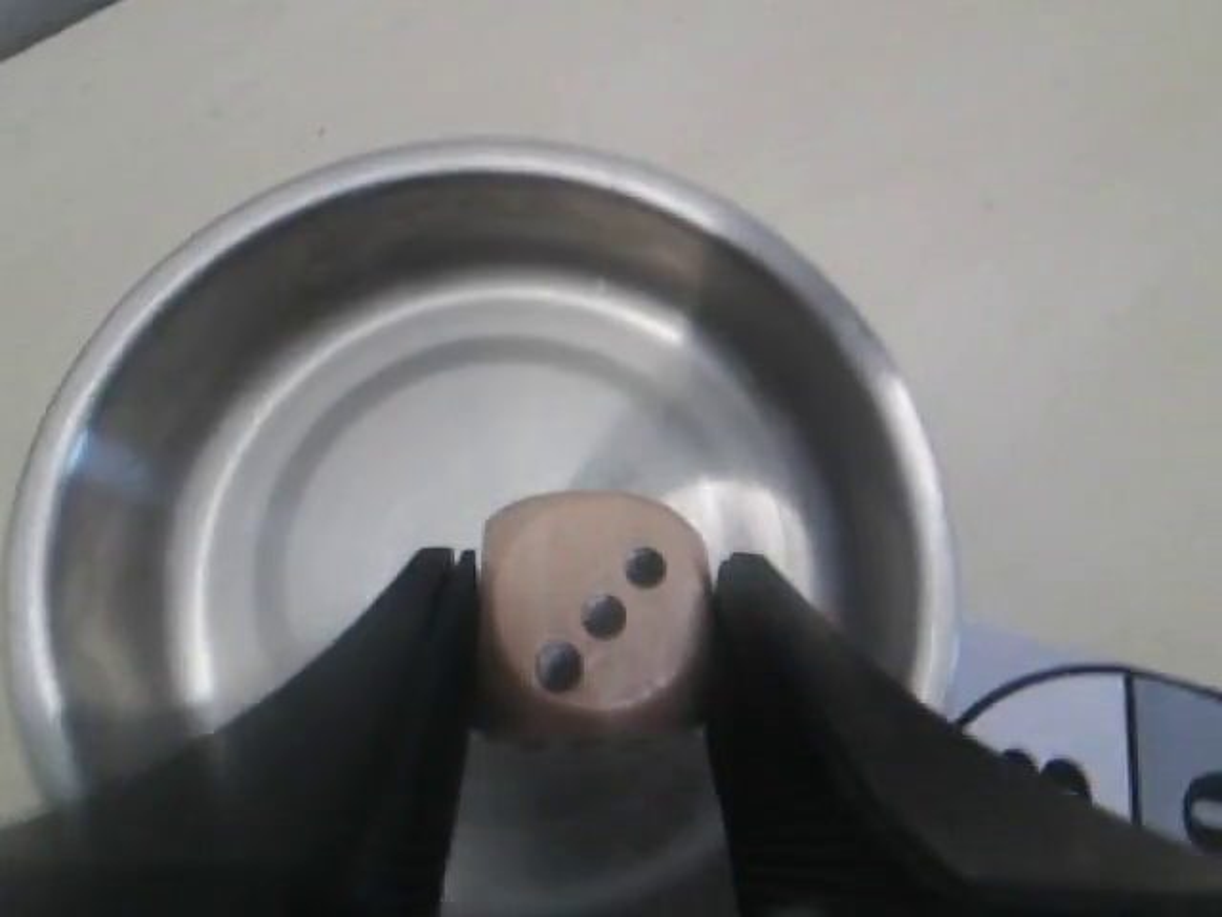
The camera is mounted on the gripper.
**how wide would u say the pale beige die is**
0.026 m

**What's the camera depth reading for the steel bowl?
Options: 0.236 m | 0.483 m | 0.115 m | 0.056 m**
0.236 m

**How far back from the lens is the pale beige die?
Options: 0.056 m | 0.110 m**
0.110 m

